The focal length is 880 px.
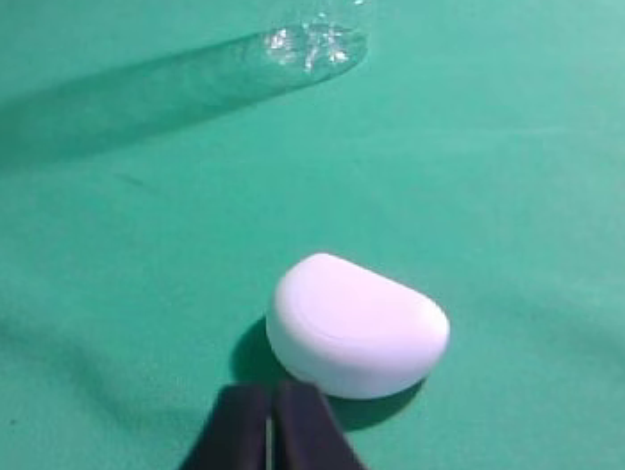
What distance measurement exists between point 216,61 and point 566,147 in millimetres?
177

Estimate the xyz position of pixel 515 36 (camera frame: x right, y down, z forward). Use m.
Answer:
(0.098, -0.096, 0.434)

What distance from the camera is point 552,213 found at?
0.34m

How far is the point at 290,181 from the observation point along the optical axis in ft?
1.22

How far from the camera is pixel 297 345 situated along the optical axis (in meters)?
0.28

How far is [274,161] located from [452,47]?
0.12 metres

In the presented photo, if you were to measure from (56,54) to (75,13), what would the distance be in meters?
0.04

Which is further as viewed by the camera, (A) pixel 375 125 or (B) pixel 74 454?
(A) pixel 375 125

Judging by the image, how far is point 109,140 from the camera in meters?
0.40

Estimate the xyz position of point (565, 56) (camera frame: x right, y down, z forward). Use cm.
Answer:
(11.7, -8.3, 41.8)

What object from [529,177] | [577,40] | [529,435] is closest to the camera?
[529,435]

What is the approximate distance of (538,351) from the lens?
29.7 cm

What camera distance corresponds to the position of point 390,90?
411 mm

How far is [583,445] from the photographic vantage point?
0.27 m

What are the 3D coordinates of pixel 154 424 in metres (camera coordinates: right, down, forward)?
(-0.052, 0.062, 0.288)

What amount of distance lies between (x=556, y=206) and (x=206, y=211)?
5.44 inches

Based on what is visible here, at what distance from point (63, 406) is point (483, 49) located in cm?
25.9

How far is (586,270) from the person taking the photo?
0.32 metres

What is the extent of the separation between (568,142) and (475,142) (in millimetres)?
37

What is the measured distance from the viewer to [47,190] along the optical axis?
37.9 centimetres

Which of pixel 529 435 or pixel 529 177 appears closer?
pixel 529 435

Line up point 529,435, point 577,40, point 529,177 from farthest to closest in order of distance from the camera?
point 577,40 > point 529,177 > point 529,435

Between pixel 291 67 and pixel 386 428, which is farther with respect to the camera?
pixel 291 67
